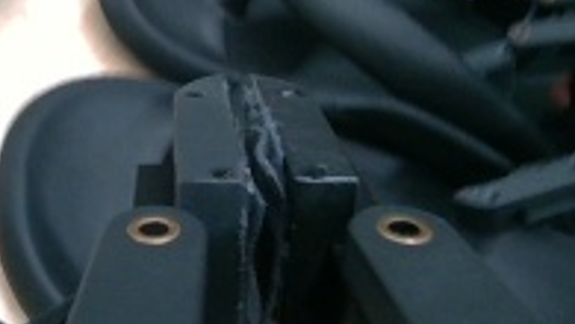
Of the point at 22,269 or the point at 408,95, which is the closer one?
the point at 22,269

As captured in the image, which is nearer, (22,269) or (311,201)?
(311,201)

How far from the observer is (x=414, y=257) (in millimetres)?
71

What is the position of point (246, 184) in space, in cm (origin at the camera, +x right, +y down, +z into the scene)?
(-0.5, 0.3, 8.0)

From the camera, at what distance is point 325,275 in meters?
0.085

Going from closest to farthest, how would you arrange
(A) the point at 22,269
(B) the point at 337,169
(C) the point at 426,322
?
(C) the point at 426,322
(B) the point at 337,169
(A) the point at 22,269

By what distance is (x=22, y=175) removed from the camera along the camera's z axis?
0.640ft

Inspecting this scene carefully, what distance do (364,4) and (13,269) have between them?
0.151 meters

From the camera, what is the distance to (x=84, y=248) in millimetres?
197

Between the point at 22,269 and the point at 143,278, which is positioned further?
the point at 22,269

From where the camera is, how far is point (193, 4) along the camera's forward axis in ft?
0.849

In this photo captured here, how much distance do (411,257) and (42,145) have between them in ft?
0.529

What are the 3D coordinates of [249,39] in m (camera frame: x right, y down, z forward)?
(-0.017, -0.051, 0.263)

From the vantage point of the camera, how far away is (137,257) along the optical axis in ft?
0.222

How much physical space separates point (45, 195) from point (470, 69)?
6.21 inches

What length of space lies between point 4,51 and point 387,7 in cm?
14.4

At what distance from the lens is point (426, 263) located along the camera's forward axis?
0.231 ft

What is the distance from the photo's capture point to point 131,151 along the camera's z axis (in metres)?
0.217

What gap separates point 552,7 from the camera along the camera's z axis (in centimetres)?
26.2

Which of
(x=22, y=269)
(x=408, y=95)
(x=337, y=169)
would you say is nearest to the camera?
(x=337, y=169)

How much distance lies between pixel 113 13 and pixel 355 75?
3.88 inches

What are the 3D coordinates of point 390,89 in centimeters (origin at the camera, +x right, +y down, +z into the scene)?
(3.7, -2.7, 24.7)
